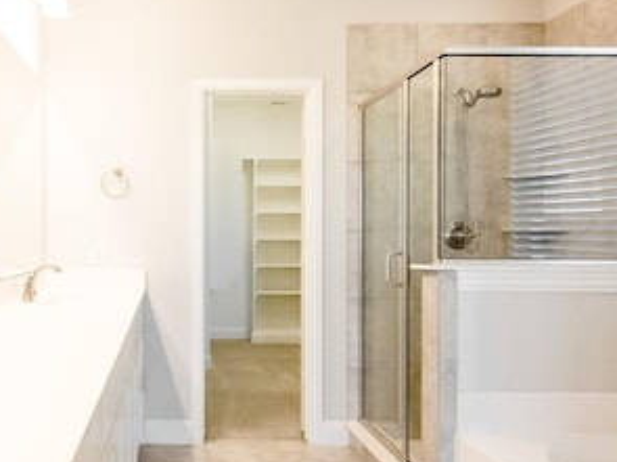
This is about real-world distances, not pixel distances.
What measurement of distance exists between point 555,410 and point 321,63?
203cm

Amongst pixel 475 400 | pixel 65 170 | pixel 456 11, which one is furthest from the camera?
pixel 456 11

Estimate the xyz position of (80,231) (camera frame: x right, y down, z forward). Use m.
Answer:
(-1.26, 0.00, 3.01)

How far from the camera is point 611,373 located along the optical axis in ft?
8.39

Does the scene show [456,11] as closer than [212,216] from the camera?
Yes

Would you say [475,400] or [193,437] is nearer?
[475,400]

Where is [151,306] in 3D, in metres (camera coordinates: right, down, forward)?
(-0.88, 0.42, 3.11)

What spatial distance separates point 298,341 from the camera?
6.19m

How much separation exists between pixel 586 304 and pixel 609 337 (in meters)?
0.16

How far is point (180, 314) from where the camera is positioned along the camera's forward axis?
3143 millimetres

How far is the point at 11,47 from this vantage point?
2242 millimetres

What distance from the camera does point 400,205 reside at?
9.64 ft

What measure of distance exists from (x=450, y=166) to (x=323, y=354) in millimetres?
1279

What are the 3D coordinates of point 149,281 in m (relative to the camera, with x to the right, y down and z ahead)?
(-0.90, 0.28, 3.11)

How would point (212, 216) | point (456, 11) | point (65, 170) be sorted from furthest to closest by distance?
point (212, 216) → point (456, 11) → point (65, 170)

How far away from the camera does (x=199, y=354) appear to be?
10.4ft

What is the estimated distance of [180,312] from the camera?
3.14 m

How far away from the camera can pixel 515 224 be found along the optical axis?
2.78 m

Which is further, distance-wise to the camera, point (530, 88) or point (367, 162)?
point (367, 162)

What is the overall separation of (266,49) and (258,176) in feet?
9.99

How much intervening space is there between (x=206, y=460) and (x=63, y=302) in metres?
1.14

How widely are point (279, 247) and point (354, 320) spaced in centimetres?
314

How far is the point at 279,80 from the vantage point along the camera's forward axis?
10.7 feet
